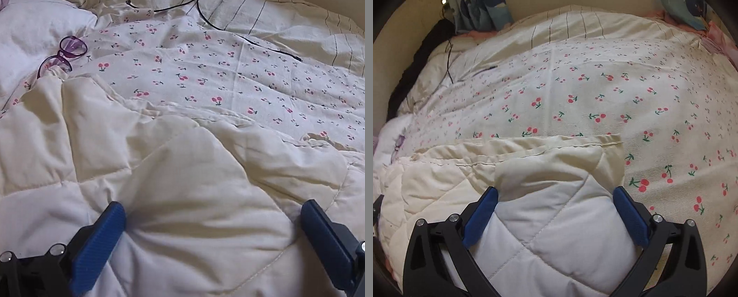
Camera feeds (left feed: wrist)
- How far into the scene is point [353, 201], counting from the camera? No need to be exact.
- ~10 cm
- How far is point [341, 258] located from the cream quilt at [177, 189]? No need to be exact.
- ~8 cm
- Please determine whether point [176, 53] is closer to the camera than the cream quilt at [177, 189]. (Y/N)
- N
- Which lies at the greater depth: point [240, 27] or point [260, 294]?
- point [240, 27]
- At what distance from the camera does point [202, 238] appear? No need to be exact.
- ~10 cm
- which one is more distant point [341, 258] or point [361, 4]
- point [361, 4]
